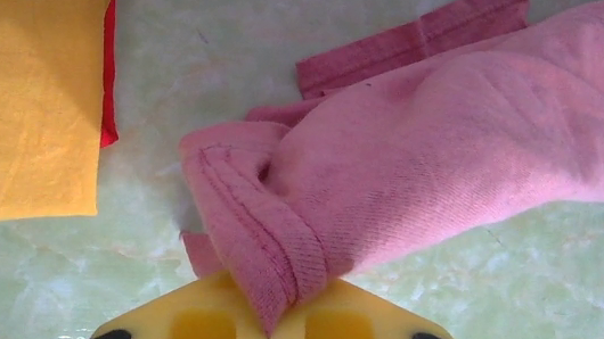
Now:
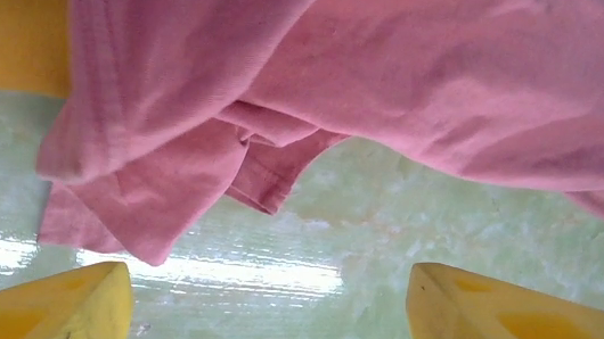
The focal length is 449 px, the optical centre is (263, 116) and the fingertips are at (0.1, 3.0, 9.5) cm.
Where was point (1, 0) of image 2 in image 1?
[3, 156]
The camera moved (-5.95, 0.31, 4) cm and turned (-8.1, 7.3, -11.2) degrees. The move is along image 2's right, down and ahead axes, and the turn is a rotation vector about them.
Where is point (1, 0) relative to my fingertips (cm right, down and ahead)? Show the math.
In image 1: (3, 156)
Lens distortion: small
Corrected for the turn = (3, 156) rotated by (8.1, -7.3, 11.2) degrees = (-78, 31)
Parallax in x = -78 - 1 = -79 px
Pixels from centre = -78 - 263 = -341 px
Depth = (focal length × move right - pixels from centre × move ahead) / parallax = (449 × (-5.95) - (-341) × 4) / (-79) = (-2671.55 - (-1364)) / (-79) = -1307.55 / (-79) = 16.6 cm
Right of the camera ≈ -9.8 cm
Down from the camera ≈ -4.4 cm
From the fingertips = (right, down, depth) - fingertips = (-9.8, -4.4, 16.6) - (0.1, 3.0, 9.5) = (-9.9, -7.4, 7.1) cm
Between the fingers? no
